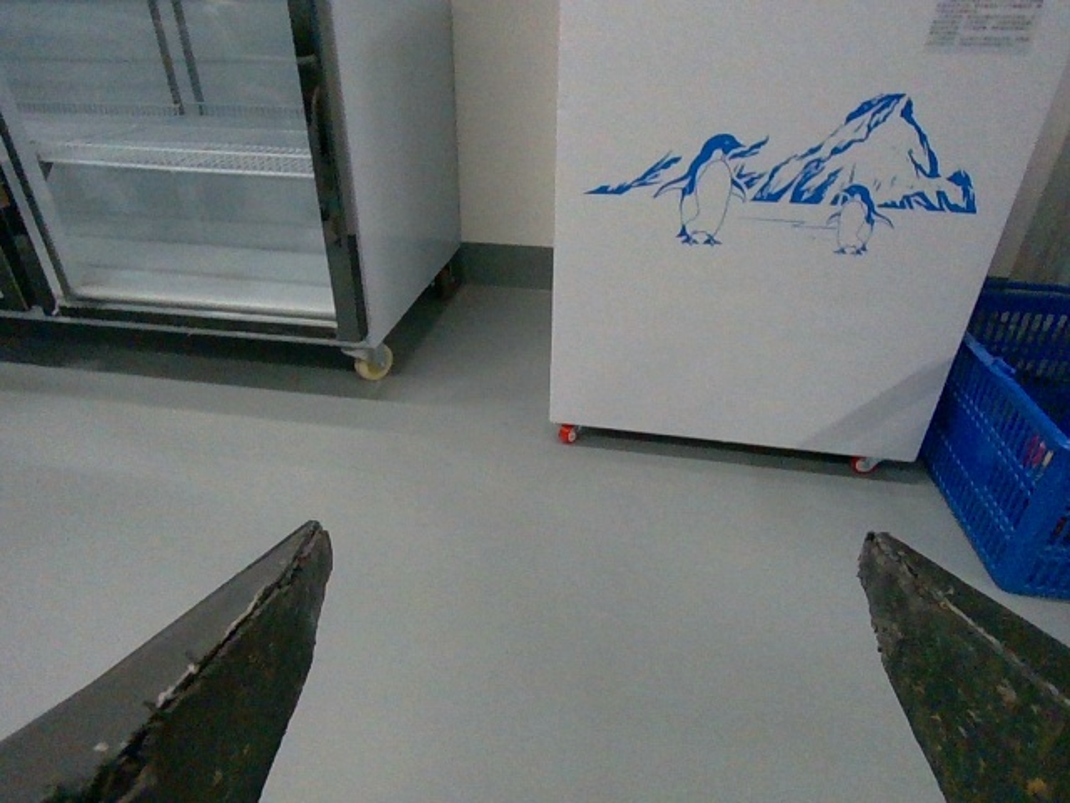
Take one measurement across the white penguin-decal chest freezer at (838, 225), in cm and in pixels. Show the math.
Actual span ≈ 49.6 cm
Edges: (557, 219), (1001, 230)
Apparent span = √((1001 − 557)² + (230 − 219)²) = 444 px
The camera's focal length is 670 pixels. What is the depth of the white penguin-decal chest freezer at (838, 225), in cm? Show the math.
Distance = focal length × actual span ÷ apparent span = 670 × 49.6 ÷ 444 = 74.8 cm
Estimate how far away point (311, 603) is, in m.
0.09
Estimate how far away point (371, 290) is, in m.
0.97
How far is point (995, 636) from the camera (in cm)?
7.5
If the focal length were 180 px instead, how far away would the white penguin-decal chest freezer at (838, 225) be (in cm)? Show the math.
Distance = focal length × actual span ÷ apparent span = 180 × 49.6 ÷ 444 = 20.1 cm
